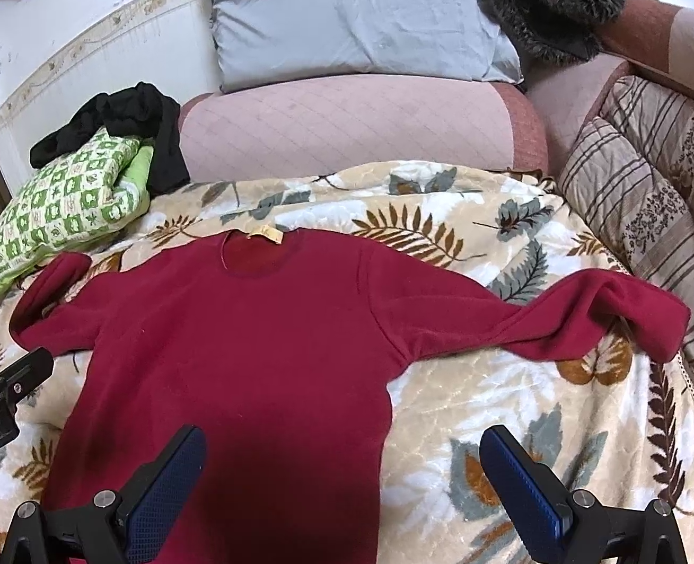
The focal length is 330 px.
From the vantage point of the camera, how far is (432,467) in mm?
206

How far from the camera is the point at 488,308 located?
292 millimetres

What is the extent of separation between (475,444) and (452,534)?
0.07 meters

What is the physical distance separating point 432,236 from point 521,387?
0.23m

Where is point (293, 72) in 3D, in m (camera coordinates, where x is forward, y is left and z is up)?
(0.561, 0.102, 0.431)

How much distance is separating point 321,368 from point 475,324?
0.14 metres

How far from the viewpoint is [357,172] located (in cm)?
52.4

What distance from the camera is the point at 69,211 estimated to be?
16.75 inches

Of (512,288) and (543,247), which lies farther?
(543,247)

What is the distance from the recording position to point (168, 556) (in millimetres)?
146

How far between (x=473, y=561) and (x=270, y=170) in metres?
0.60

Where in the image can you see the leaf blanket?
(521, 437)

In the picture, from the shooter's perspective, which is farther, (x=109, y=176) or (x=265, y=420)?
(x=109, y=176)

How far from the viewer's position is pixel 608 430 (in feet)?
0.62

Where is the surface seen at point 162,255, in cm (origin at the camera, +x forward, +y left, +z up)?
(42.2, 26.5, 4.7)

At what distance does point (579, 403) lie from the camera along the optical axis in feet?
0.74

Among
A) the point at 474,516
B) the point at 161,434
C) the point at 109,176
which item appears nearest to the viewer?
the point at 474,516

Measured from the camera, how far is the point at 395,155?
529 mm
